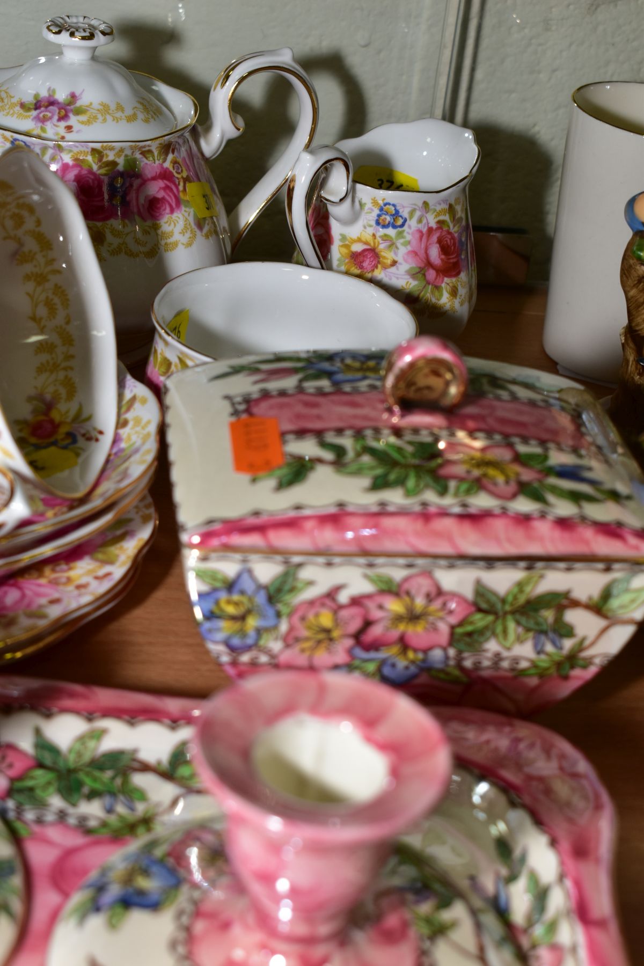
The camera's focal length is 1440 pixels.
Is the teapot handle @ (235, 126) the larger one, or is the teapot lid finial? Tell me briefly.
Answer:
The teapot handle, by longest dimension.
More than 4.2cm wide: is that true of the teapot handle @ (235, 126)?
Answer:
Yes.
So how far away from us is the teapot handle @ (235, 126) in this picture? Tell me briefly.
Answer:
The camera is 66.4cm from the teapot handle @ (235, 126).
